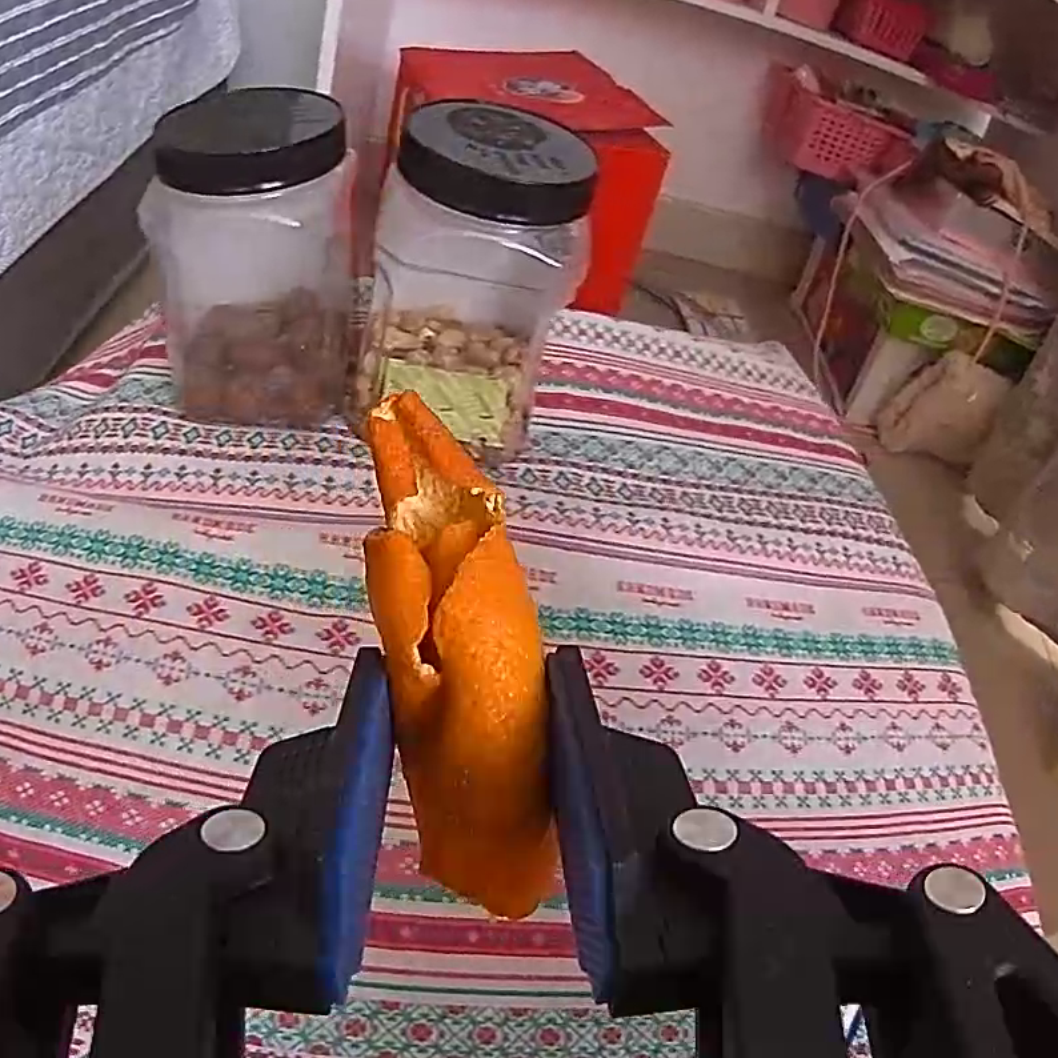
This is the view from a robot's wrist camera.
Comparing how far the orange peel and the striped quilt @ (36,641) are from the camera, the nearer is the orange peel.
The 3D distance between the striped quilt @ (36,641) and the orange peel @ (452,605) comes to 27.1 cm.
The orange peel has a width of 2.1 cm.
